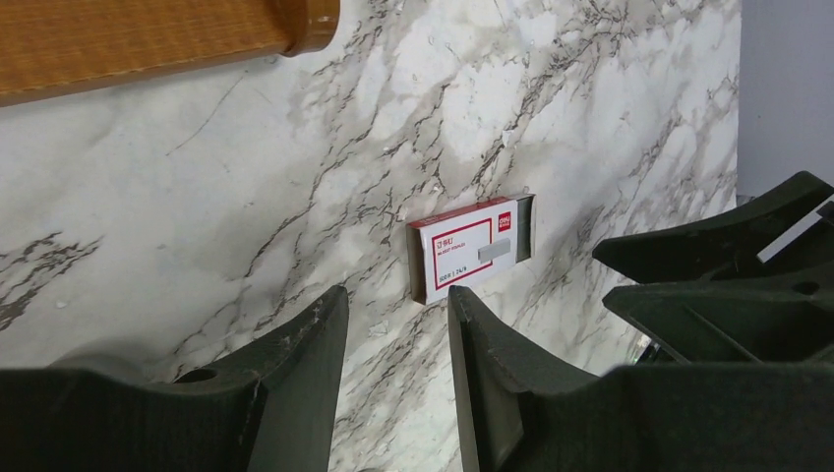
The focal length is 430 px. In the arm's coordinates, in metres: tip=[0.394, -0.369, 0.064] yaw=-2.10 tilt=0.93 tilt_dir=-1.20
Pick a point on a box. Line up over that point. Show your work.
Box: at (470, 241)
Spot straight below the gripper: (338, 270)
Gap right in the picture ≈ 0.069 m
Gap up in the picture ≈ 0.005 m
Picture right, in the arm's axes = (cos(yaw), sin(yaw)) = (cos(-2.10), sin(-2.10)) = (-0.505, -0.863)
Picture up, in the arm's axes = (-sin(yaw), cos(yaw)) = (0.863, -0.505)
Move = gap right × picture right + gap up × picture up = 0.069 × (-0.505, -0.863) + 0.005 × (0.863, -0.505) = (-0.031, -0.062) m
Goal = tip + move = (0.394, -0.369) + (-0.031, -0.062) = (0.363, -0.431) m
Length of the move = √((-0.031)² + (-0.062)²) = 0.069 m
Already lined up (within 0.02 m)? 0.069 ≥ 0.02, so no
